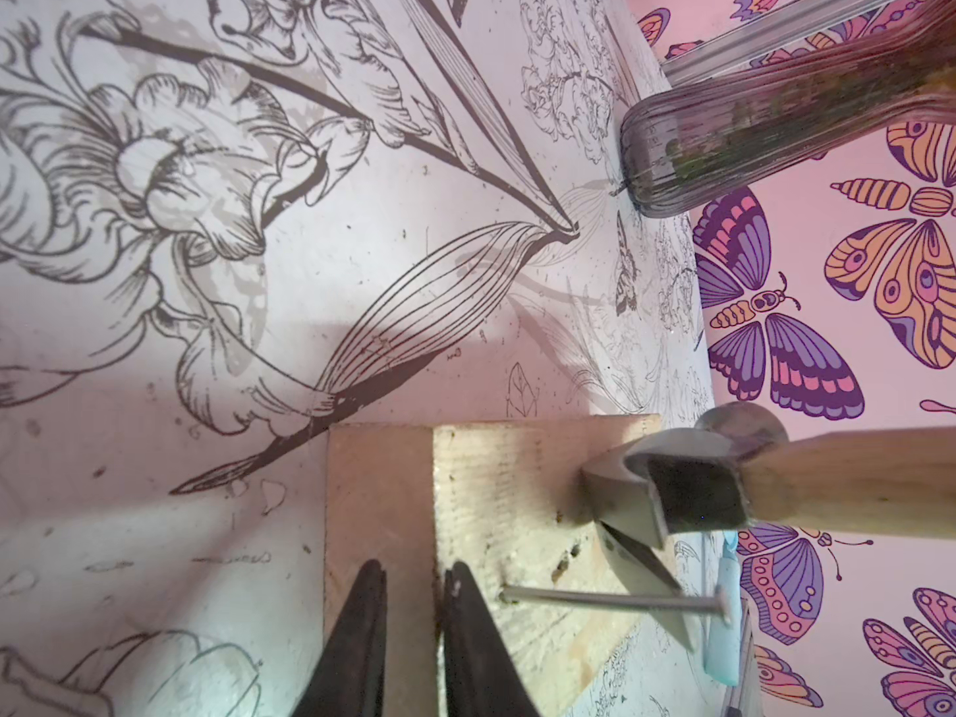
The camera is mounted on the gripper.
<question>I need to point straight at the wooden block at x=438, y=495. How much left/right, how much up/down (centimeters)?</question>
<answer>0 centimeters right; 1 centimeter up</answer>
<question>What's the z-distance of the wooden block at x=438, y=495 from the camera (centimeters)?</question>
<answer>Roughly 10 centimeters</answer>
